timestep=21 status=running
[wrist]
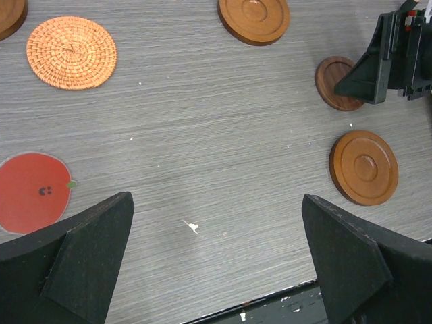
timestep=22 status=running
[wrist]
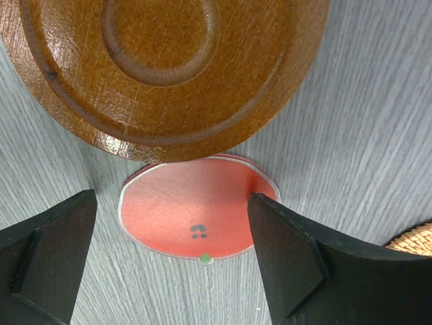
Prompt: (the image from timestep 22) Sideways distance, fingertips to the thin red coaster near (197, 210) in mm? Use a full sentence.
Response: Lining my fingers up with the thin red coaster near (197, 210) takes a sideways move of 15 millimeters to the right.

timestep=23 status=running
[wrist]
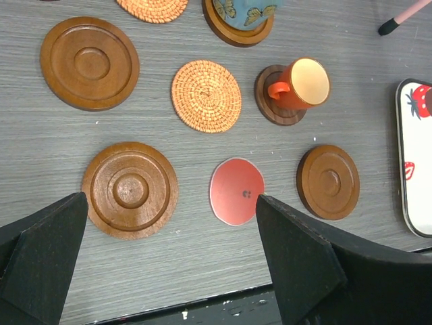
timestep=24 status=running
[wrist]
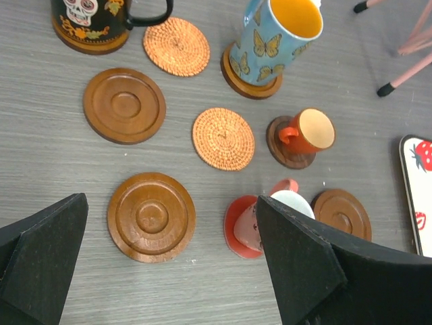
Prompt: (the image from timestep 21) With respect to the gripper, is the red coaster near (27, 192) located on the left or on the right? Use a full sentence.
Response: Measured against the claw, the red coaster near (27, 192) lies left.

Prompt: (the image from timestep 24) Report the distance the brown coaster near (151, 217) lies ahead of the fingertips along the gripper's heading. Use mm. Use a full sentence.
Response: The along-axis distance from the fingertips to the brown coaster near (151, 217) works out to 97 millimeters.

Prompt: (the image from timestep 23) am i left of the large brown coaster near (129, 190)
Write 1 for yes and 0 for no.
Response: 0

